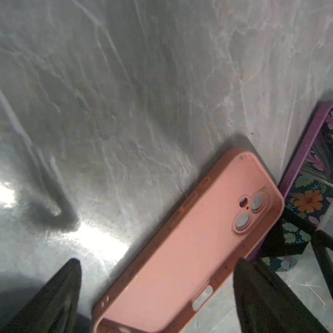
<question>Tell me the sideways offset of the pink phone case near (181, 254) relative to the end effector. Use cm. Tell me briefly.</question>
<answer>From here, 1.8 cm right.</answer>
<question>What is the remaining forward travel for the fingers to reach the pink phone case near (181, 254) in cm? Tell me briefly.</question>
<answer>About 3.8 cm, forward only.</answer>
